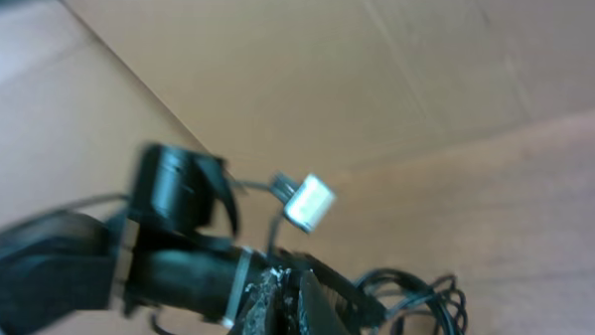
1. how much behind the spot at <362, 29> is the spot at <375, 187>
[centimeters] Roughly is fine.
12 centimeters
2. What distance separates the spot at <375, 187> from the spot at <163, 137> in centimeters? Roughly is fine.
67 centimeters
3. In terms of distance from the camera, does the spot at <581, 56> exceed the spot at <197, 281>? Answer yes or no.
Yes
4. Could you estimate how far the spot at <163, 137> is from the camera in centimeters? Roughly is fine.
99 centimeters
5. Find the distance between the spot at <362, 29> and the spot at <496, 63>. [centimeters] Roughly is fine.
22 centimeters
6. Camera-to-spot at <404, 263> range in centimeters? Roughly is fine.
49 centimeters
7. From this vantage point, how far off is the spot at <496, 63> in centimeters? Roughly is fine.
49 centimeters
